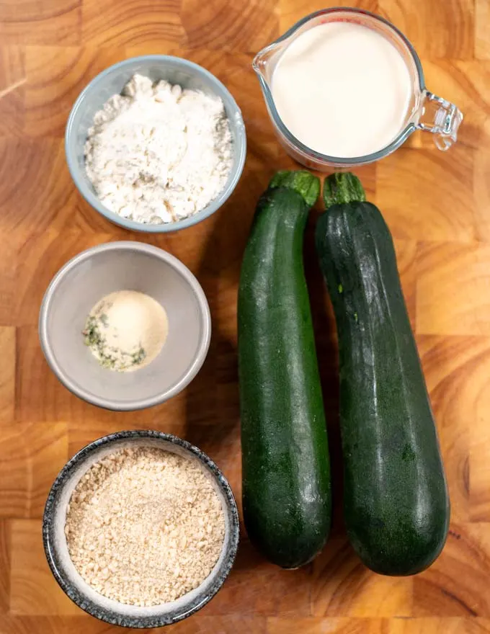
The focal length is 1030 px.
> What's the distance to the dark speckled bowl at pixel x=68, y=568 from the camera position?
55.6 cm.
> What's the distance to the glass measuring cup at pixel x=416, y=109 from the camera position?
58.3 cm.
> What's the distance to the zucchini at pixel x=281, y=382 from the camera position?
57.0 cm.
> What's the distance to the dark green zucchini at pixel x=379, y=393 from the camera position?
56.8 cm.
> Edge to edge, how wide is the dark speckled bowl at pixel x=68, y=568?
10.5 cm.
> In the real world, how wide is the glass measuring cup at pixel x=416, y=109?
8.8 cm.
